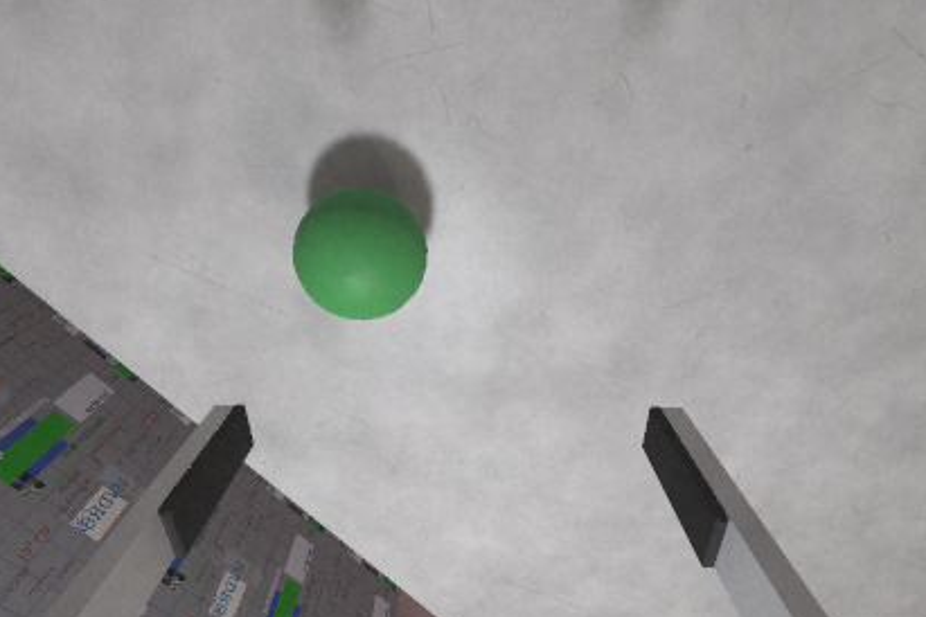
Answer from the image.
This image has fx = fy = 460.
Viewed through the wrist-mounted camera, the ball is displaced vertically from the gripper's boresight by 0.9 cm up.
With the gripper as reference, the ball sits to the left.
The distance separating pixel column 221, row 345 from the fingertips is 23.7 cm.
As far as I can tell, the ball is 20.1 cm from the camera.
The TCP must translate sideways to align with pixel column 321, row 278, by 5.9 cm left.
